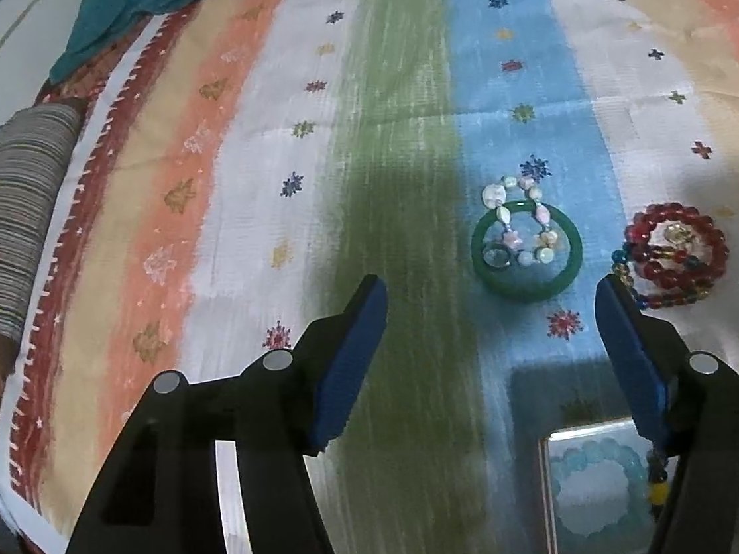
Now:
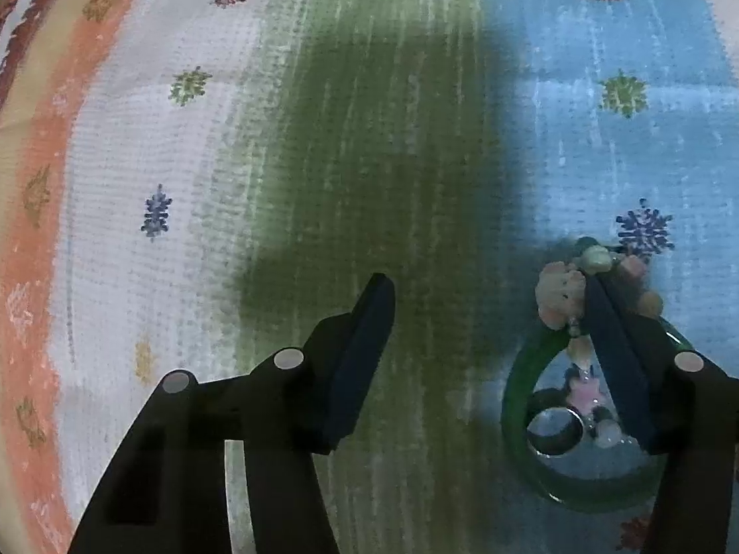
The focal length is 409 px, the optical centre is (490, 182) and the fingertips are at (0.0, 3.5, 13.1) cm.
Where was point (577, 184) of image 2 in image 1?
[500, 153]
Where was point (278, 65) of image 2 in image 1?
[350, 120]
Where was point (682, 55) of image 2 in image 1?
[554, 89]
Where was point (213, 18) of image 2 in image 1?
[307, 97]
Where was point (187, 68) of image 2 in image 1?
[299, 121]
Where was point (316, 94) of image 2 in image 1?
[373, 130]
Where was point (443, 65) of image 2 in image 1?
[433, 113]
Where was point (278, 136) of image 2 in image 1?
[356, 148]
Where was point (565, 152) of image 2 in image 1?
[493, 141]
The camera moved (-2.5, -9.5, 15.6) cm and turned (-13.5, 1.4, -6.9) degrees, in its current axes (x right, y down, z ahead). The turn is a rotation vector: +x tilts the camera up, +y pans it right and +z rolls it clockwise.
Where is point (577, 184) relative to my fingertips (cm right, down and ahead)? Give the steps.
Match in image 1: (500, 153)
Lens distortion: small
With the camera's turn undone = (500, 153) rotated by (13.5, -1.4, 6.9) degrees = (500, 54)
Parallax in y = 54 - 184 = -130 px
Pixels from centre = 54 - 182 = -128 px
Depth = (focal length · move down - pixels from centre · move ahead) / parallax = (409 · (-9.5) - (-128) · 15.6) / (-130) = (-3885.5 - (-1996.8)) / (-130) = -1888.7 / (-130) = 14.5 cm
Right of the camera = (x - centre x) · depth / focal length = (577 - 490) · 14.5 / 409 = 3.1 cm
Down from the camera = (y - centre y) · depth / focal length = (184 - 182) · 14.5 / 409 = 0.1 cm
From the fingertips = (right, down, depth) - fingertips = (3.1, 0.1, 14.5) - (0.0, 3.5, 13.1) = (3.1, -3.4, 1.4) cm
Would closing now pinch that exact spot? no
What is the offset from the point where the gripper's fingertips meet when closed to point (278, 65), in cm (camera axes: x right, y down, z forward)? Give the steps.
Match in image 1: (350, 120)
Lens distortion: too large to triangulate
Estimated depth ≈ 14.9 cm
Right of the camera ≈ -8.9 cm
Down from the camera ≈ -4.9 cm
From the fingertips = (right, down, depth) - fingertips = (-8.9, -4.9, 14.9) - (0.0, 3.5, 13.1) = (-8.9, -8.4, 1.8) cm
Would closing now pinch that exact spot? no
